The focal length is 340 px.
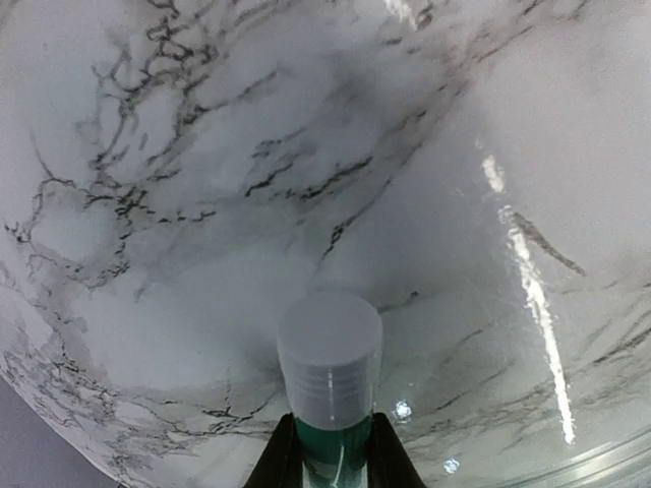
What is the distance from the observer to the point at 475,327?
8.4 cm

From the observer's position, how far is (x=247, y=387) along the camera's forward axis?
11.4cm

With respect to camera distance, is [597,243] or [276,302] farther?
[276,302]

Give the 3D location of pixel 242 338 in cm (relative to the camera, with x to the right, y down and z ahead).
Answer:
(-2.7, 2.7, 10.0)

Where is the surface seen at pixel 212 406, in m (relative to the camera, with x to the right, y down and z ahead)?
(-0.049, 0.064, 0.126)

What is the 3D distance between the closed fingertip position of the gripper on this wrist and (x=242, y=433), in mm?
62

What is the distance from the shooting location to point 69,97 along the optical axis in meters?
0.070

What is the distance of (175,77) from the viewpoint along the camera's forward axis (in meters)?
0.065

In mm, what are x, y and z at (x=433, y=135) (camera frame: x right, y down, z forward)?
(20, -23, 63)

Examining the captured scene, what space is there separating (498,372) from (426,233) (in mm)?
53

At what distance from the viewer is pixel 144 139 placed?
0.242ft

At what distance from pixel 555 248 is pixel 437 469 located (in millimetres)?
111

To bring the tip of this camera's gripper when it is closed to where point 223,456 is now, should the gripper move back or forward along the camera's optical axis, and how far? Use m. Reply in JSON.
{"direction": "forward", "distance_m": 0.059}

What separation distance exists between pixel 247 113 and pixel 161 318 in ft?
0.245

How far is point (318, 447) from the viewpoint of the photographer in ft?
0.247

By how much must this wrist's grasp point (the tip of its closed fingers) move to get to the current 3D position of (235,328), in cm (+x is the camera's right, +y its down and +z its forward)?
(-3.0, -3.0, 0.6)

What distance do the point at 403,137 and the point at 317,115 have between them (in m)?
0.018

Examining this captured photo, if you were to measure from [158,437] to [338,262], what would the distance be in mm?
164

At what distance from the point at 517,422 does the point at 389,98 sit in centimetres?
11.5

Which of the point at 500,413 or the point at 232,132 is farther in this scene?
the point at 500,413

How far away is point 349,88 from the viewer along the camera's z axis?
0.062 meters

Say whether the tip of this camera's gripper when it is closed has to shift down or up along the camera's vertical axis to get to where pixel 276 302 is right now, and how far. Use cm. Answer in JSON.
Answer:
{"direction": "up", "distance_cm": 3.9}

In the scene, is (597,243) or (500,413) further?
(500,413)

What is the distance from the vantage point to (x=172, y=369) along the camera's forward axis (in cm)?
11.8

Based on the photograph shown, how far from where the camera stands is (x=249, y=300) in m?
0.092
